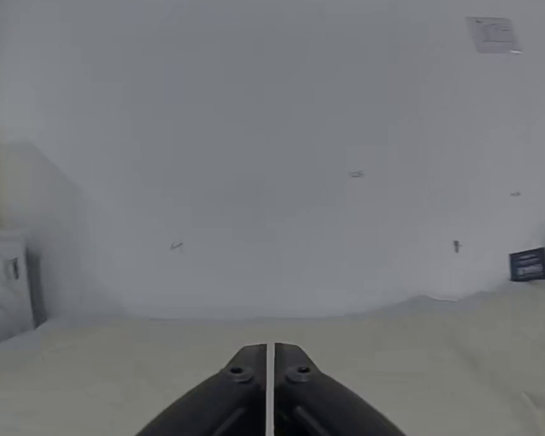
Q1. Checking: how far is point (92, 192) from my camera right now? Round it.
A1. 1.3 metres.

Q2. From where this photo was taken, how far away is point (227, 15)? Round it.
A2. 1.2 metres.

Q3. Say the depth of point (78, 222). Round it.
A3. 1.3 metres.

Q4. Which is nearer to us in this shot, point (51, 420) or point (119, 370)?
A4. Point (51, 420).

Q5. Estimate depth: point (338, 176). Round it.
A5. 1.2 metres.

